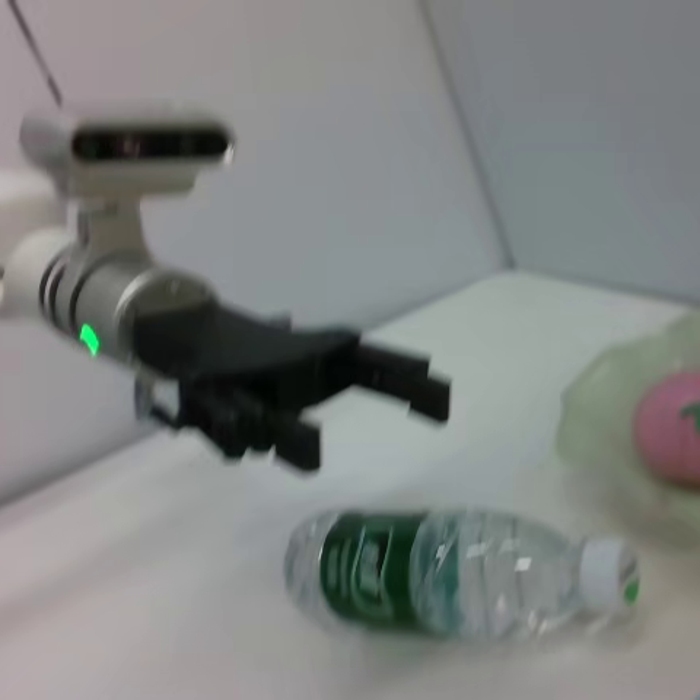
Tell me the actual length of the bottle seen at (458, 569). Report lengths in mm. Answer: 178
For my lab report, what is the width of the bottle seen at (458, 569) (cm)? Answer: 5.9
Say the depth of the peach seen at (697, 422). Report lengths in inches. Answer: 17.8
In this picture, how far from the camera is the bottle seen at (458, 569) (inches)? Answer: 16.0
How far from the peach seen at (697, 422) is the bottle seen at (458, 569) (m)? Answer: 0.147
